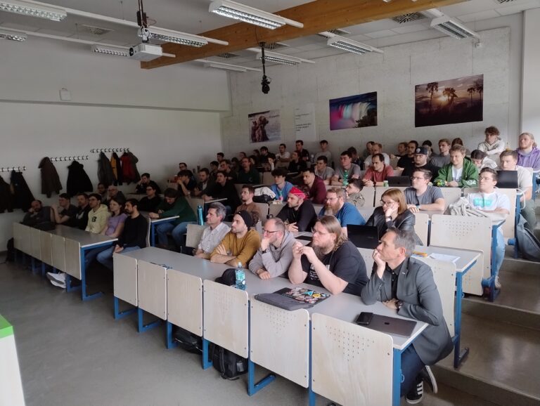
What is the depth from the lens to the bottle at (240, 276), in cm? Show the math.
Edges: (240, 262), (240, 289)
Real span parallel to the image plane ~ 22.3 cm
Span in the image = 289 - 262 = 27 px
Focal length ~ 370 px
Depth = focal length * real span / span in the image = 370 * 22.3 / 27 = 305.6 cm
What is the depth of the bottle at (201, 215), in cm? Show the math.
Edges: (199, 205), (200, 225)
Real span parallel to the image plane ~ 27.9 cm
Span in the image = sqrt((200 - 199)**2 + (225 - 205)**2) = 20 px
Depth = focal length * real span / span in the image = 370 * 27.9 / 20 = 516.1 cm
